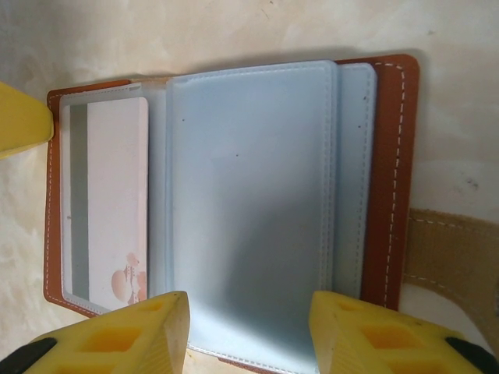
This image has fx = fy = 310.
Question: Determine the displacement, expressed in the gripper frame, that brings the fingertips to the pale credit card located at x=118, y=202.
Answer: 5.2 cm left / 1.5 cm up / 3.8 cm forward

